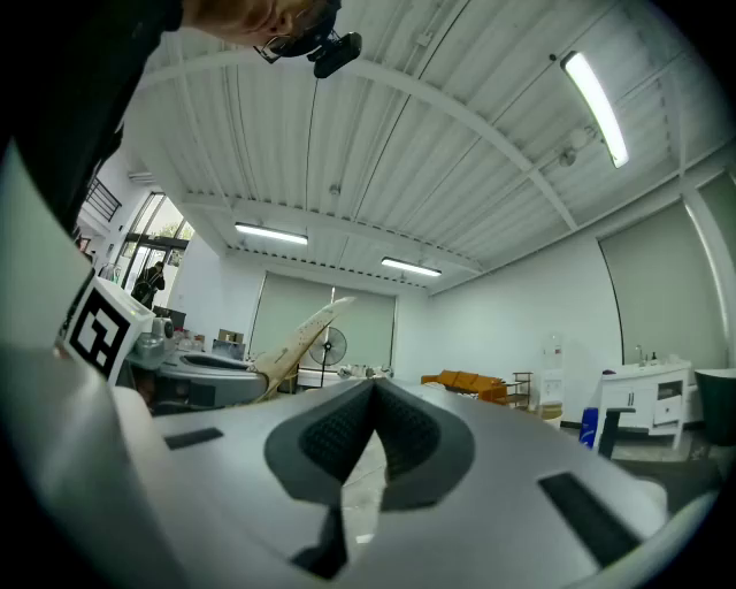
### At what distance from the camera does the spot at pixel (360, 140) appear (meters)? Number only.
1.39

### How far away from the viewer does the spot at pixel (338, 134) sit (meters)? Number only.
1.34

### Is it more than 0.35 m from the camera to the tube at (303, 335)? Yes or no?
No.

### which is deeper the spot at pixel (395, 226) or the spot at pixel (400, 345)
spot at pixel (400, 345)

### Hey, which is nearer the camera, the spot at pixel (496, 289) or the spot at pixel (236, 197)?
spot at pixel (236, 197)

